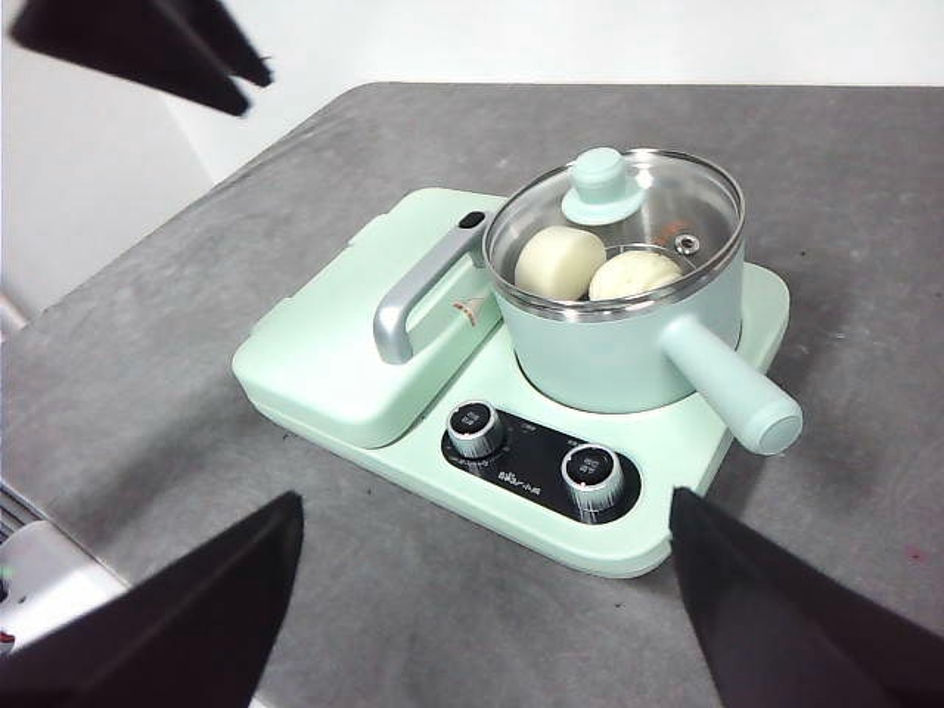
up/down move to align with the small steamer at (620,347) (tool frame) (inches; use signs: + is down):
2.4
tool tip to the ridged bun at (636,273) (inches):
11.9
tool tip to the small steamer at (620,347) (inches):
10.3
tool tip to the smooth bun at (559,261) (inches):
12.7
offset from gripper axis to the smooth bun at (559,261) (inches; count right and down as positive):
[1.9, 1.1]
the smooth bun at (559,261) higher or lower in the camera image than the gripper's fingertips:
higher
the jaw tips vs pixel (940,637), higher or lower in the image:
higher
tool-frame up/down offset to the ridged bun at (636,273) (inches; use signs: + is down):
1.1
